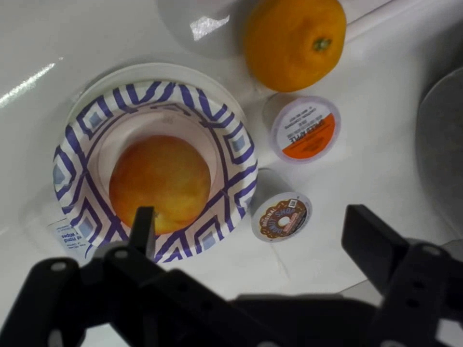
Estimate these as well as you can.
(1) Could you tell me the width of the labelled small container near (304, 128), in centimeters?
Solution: The labelled small container near (304, 128): about 5.2 centimeters.
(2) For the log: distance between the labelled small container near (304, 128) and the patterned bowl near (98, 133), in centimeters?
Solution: About 14.8 centimeters, straight-line.
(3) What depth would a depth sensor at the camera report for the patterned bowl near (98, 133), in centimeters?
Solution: 26.3 centimeters from the camera.
